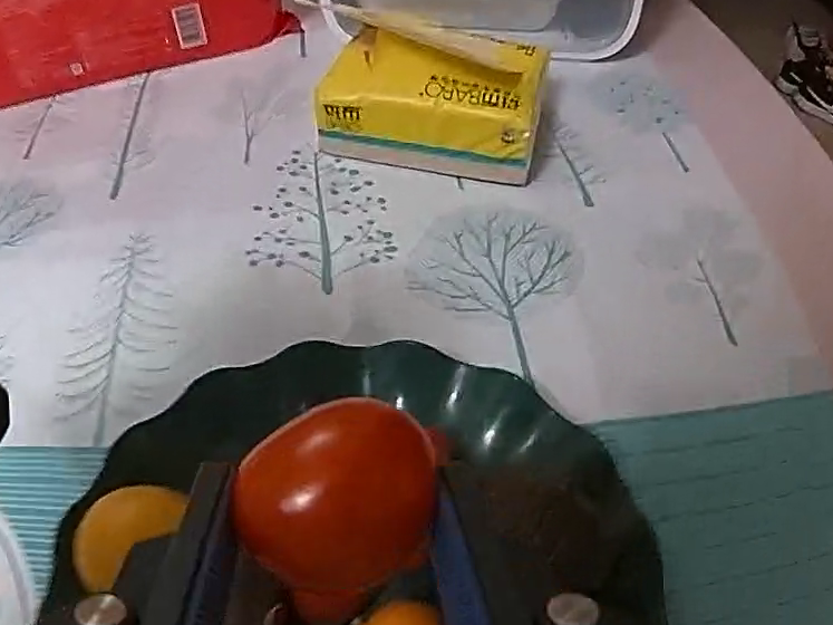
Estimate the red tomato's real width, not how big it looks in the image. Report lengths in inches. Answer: 1.4
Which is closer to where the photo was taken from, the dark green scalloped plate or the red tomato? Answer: red tomato
